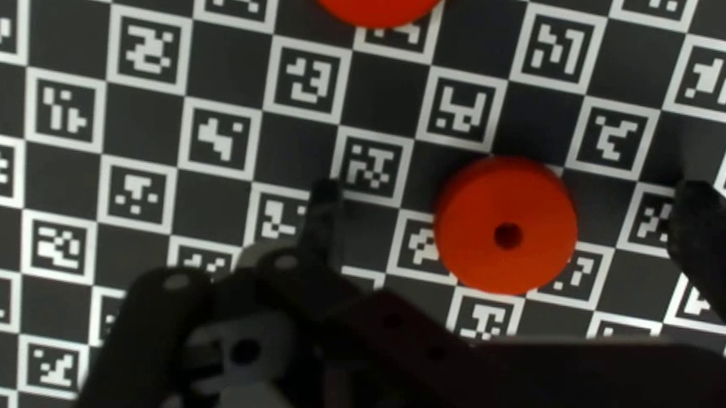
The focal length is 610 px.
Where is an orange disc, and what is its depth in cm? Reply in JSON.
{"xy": [506, 204], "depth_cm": 15.0}
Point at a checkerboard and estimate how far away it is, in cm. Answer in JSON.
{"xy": [145, 122], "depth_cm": 16.0}
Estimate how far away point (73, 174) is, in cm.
16.5
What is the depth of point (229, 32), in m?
0.15
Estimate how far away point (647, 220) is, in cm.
16.6
